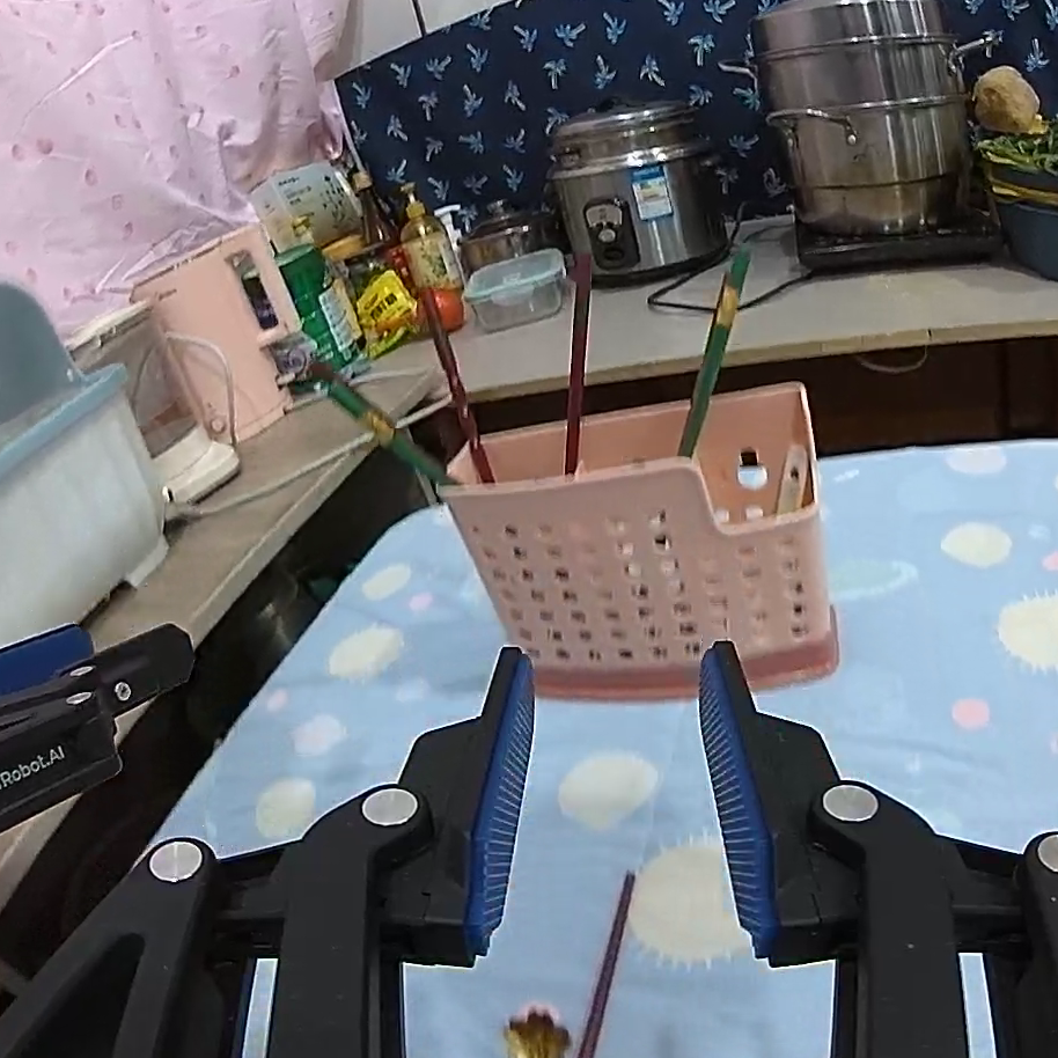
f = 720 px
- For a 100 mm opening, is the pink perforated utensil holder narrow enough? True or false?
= false
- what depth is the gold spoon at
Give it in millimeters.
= 224
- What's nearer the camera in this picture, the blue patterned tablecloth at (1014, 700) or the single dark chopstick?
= single dark chopstick
